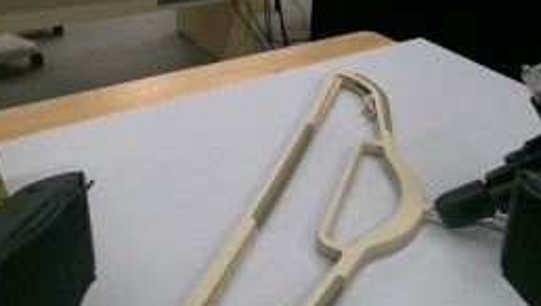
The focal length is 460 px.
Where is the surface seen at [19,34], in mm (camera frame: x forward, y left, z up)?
(1967, 1110, 524)

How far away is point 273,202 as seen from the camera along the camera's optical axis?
37.5 centimetres

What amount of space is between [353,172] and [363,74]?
21.4 cm

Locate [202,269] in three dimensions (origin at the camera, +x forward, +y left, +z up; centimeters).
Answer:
(31.3, 4.8, -8.1)

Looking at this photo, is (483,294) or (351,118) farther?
(351,118)

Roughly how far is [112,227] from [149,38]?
194.7 cm

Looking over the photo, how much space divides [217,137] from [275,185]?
93mm

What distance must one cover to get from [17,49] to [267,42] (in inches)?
39.22

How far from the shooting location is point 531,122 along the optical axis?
0.530 meters

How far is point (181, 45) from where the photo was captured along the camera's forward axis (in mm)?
2107

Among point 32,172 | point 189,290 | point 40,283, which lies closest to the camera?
point 40,283

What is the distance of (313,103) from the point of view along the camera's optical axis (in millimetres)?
511

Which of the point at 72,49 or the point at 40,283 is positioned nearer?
the point at 40,283

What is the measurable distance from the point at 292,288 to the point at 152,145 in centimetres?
20.0

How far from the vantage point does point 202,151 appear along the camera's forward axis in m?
0.426

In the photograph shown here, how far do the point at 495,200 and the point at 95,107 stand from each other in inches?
16.04

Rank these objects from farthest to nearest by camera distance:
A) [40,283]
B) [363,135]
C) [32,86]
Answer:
[32,86]
[363,135]
[40,283]

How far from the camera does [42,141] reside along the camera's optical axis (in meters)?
0.414

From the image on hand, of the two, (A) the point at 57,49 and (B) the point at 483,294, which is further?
(A) the point at 57,49

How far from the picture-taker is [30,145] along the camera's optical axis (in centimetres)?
40.8

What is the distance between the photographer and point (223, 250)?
0.323m

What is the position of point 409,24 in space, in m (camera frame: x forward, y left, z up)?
(1.314, -0.393, 0.365)

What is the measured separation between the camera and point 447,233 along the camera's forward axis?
0.367 metres
